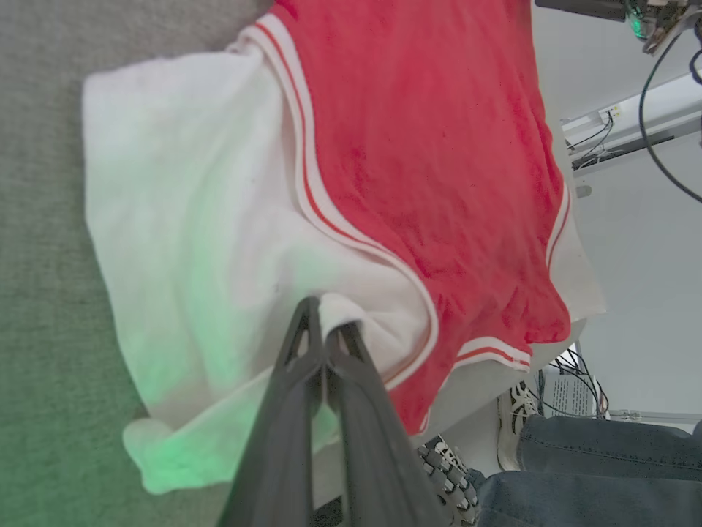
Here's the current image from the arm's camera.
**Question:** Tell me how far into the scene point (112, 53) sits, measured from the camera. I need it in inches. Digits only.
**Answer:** 3.6

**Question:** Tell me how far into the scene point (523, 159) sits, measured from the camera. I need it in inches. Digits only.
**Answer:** 12.0

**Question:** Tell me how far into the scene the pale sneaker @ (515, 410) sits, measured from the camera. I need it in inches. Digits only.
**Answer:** 40.4

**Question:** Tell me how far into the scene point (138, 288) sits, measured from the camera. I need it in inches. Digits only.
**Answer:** 3.6

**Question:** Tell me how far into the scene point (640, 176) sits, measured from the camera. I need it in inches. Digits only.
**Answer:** 49.2

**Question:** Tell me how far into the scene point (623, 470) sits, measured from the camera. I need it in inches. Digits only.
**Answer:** 32.0

